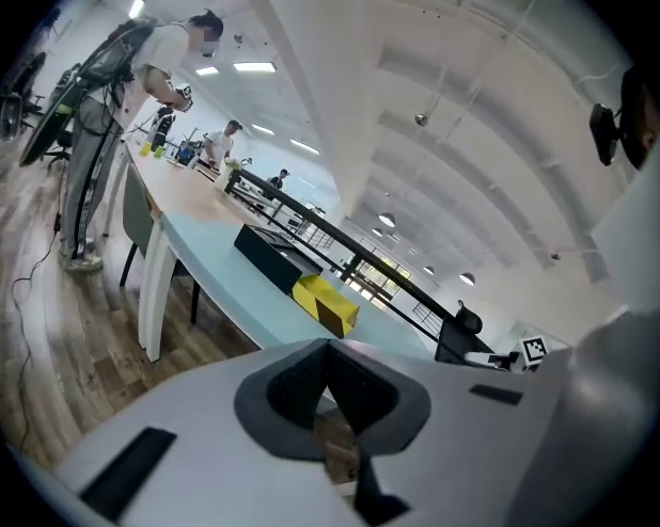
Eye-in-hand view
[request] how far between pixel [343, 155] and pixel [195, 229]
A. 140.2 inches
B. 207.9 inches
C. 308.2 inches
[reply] A
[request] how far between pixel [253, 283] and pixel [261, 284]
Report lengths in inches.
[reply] 0.9 inches
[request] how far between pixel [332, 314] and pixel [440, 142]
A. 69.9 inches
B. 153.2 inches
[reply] B
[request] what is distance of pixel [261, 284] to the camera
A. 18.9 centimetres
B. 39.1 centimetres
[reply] B
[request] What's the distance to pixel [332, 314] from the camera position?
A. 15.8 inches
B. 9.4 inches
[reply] A
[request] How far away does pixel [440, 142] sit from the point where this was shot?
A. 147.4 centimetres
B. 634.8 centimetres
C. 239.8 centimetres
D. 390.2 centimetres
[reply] C
